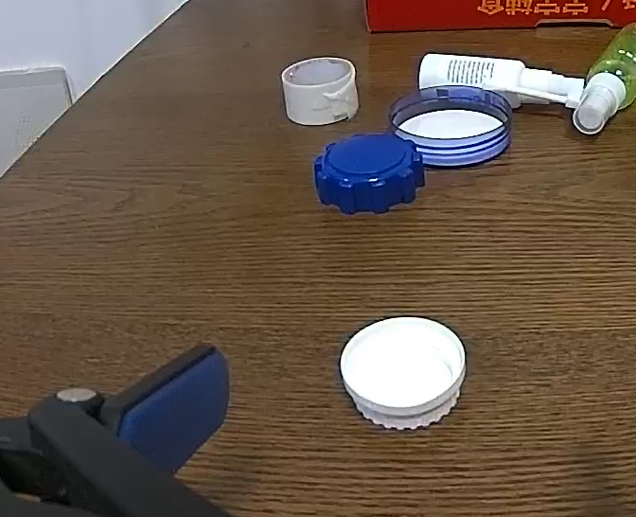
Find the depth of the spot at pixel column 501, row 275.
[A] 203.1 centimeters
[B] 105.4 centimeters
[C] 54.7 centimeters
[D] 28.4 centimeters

[D] 28.4 centimeters

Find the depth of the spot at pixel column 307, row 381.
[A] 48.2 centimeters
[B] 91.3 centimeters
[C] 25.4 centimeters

[C] 25.4 centimeters

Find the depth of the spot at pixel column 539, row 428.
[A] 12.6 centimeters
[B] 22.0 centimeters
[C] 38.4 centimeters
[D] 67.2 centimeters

[B] 22.0 centimeters

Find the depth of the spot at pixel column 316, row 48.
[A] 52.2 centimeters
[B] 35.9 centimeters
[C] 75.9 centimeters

[A] 52.2 centimeters

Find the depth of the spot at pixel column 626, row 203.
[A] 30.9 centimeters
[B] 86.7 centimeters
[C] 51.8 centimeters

[A] 30.9 centimeters

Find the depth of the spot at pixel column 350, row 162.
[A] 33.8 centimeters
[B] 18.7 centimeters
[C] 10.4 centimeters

[A] 33.8 centimeters

